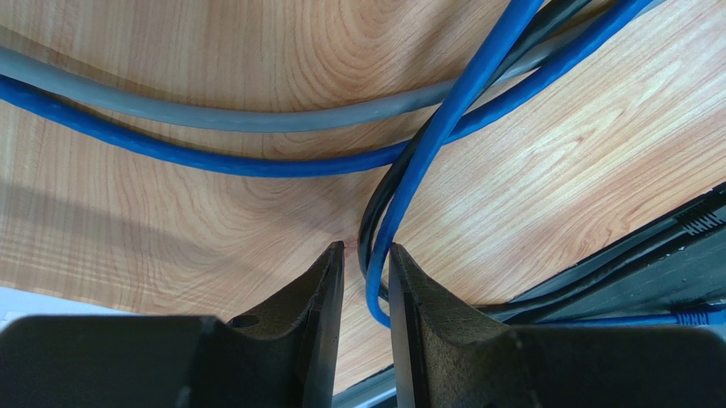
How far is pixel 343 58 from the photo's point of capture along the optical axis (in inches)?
4.11

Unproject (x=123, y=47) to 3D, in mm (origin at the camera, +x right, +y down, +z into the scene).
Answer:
(-65, -42, 96)

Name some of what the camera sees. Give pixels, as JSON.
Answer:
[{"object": "grey cable", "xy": [256, 119]}, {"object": "blue cable", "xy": [426, 144]}, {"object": "dark cable", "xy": [368, 229]}]

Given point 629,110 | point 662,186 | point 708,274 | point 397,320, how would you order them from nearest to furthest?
point 397,320
point 629,110
point 662,186
point 708,274

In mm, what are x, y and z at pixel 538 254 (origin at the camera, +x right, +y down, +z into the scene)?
(88, 24, 189)

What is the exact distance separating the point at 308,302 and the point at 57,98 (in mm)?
93

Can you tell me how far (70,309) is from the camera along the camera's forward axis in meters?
0.175

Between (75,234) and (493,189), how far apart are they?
0.168m

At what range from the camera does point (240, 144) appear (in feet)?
0.401

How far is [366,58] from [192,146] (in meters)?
0.064

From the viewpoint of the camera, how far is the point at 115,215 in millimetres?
139

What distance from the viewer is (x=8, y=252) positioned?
0.147 metres

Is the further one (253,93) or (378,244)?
(378,244)

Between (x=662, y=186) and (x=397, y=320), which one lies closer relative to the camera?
(x=397, y=320)

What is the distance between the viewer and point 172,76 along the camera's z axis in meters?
0.103

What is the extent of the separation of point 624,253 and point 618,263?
0.39 inches

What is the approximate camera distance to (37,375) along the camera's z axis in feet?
0.098

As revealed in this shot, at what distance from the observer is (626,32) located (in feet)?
0.350
